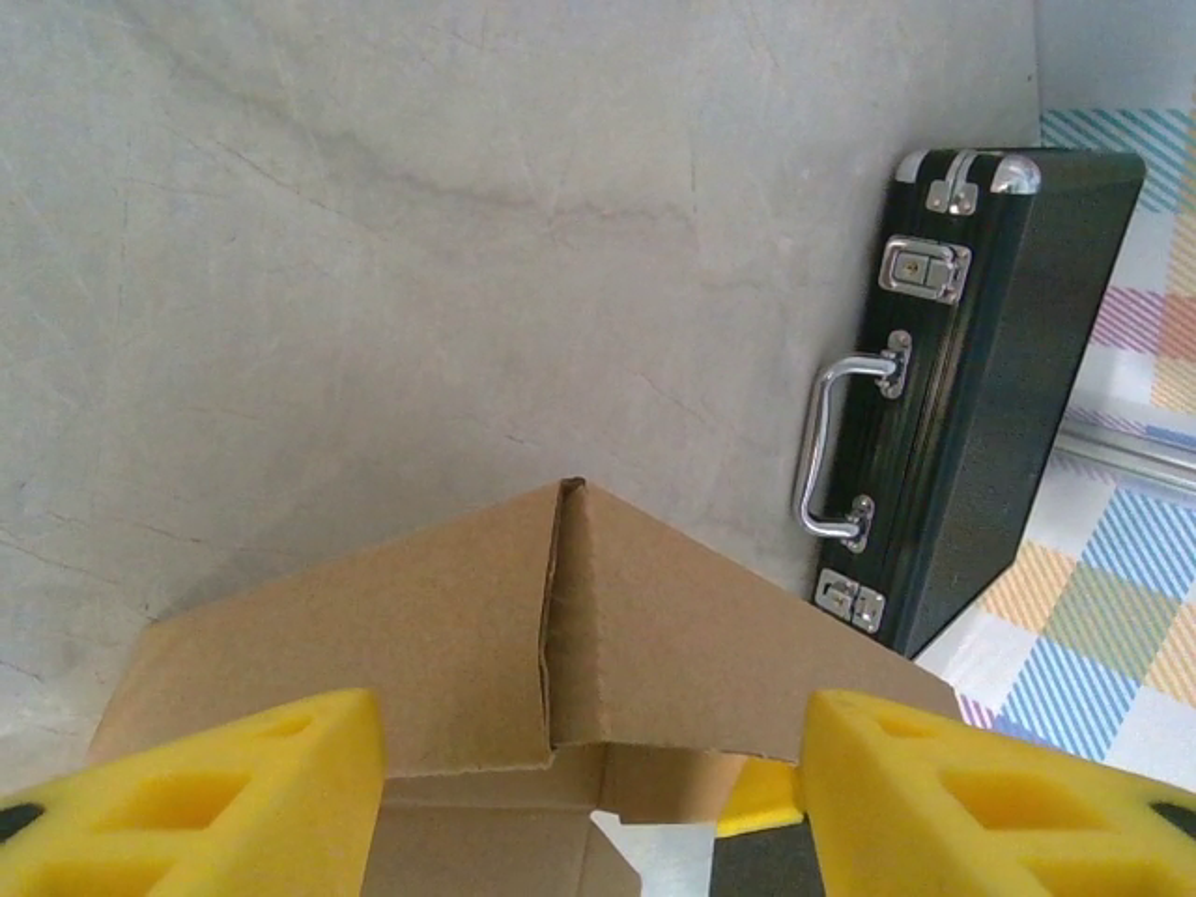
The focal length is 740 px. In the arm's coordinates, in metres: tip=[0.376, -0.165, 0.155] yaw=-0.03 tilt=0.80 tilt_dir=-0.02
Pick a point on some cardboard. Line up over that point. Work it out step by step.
Cardboard: at (567, 662)
Spot straight below the gripper: (558, 703)
Offset right in the picture: about 0.004 m
Offset up in the picture: about 0.003 m
Picture right, in the arm's axes = (cos(yaw), sin(yaw)) = (cos(-0.03), sin(-0.03)) = (1.000, -0.030)
Picture up, in the arm's axes = (-sin(yaw), cos(yaw)) = (0.030, 1.000)
Move = offset right * picture right + offset up * picture up = 0.004 * (1.000, -0.030) + 0.003 * (0.030, 1.000) = (0.004, 0.003) m
Target = tip + move = (0.376, -0.165) + (0.004, 0.003) = (0.380, -0.162) m
Distance to move = sqrt(0.004^2 + 0.003^2) = 0.005 m
Lined up before moving (within 0.02 m)? 0.005 < 0.02, so yes
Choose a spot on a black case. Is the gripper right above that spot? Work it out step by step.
Black case: at (944, 458)
Spot straight below the gripper: (558, 703)
Offset right in the picture: about 0.317 m
Offset up in the picture: about -0.096 m (as if seen from straight overhead; perspective puts the point's pixel above the landing spot)
Picture right, in the arm's axes = (cos(yaw), sin(yaw)) = (cos(-0.03), sin(-0.03)) = (1.000, -0.030)
Picture up, in the arm's axes = (-sin(yaw), cos(yaw)) = (0.030, 1.000)
Move = offset right * picture right + offset up * picture up = 0.317 * (1.000, -0.030) + (-0.096) * (0.030, 1.000) = (0.314, -0.106) m
Target = tip + move = (0.376, -0.165) + (0.314, -0.106) = (0.690, -0.271) m
Distance to move = sqrt(0.314^2 + (-0.106)^2) = 0.331 m
Lined up (within 0.02 m)? 0.331 >= 0.02, so no
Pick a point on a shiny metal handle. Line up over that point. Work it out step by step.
Shiny metal handle: at (886, 365)
Spot straight below the gripper: (558, 703)
Offset right in the picture: about 0.305 m
Offset up in the picture: about -0.050 m (as if seen from straight overhead; perspective puts the point's pixel above the landing spot)
Picture right, in the arm's axes = (cos(yaw), sin(yaw)) = (cos(-0.03), sin(-0.03)) = (1.000, -0.030)
Picture up, in the arm's axes = (-sin(yaw), cos(yaw)) = (0.030, 1.000)
Move = offset right * picture right + offset up * picture up = 0.305 * (1.000, -0.030) + (-0.050) * (0.030, 1.000) = (0.303, -0.059) m
Target = tip + move = (0.376, -0.165) + (0.303, -0.059) = (0.679, -0.224) m
Distance to move = sqrt(0.303^2 + (-0.059)^2) = 0.309 m
Lined up before moving (within 0.02 m)? 0.309 >= 0.02, so no
